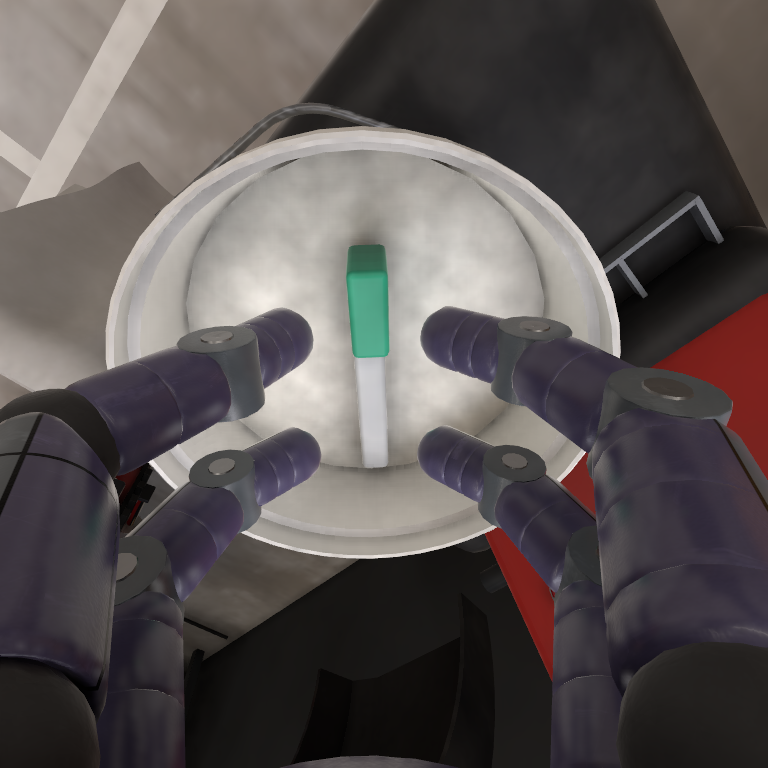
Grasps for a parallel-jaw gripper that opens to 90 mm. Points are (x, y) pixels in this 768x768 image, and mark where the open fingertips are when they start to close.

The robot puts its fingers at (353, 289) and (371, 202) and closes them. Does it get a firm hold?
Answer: No

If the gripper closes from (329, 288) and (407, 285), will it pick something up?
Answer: Yes

